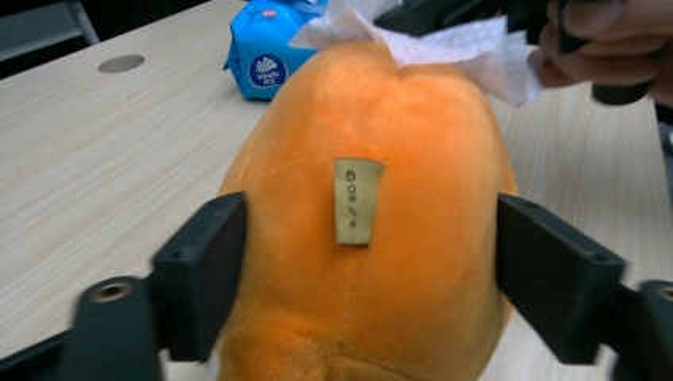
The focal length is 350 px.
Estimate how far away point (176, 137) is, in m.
0.28
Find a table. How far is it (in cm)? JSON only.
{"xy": [96, 159], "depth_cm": 26.7}
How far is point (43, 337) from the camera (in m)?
0.17
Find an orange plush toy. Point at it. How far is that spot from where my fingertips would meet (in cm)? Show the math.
Where the fingertips would meet: pixel (365, 213), depth ≈ 11.4 cm
Orange plush toy: pixel (365, 199), depth ≈ 7.8 cm
Ahead = object depth - fingertip depth = 7.8 - 11.4 = -3.6 cm
Right of the fingertips ≈ -0.3 cm
Down from the fingertips ≈ -0.6 cm
Distance = √(ahead² + right² + down²) = √((-3.6)² + (-0.3)² + (-0.6)²) = 3.7 cm
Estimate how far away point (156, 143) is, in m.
0.28
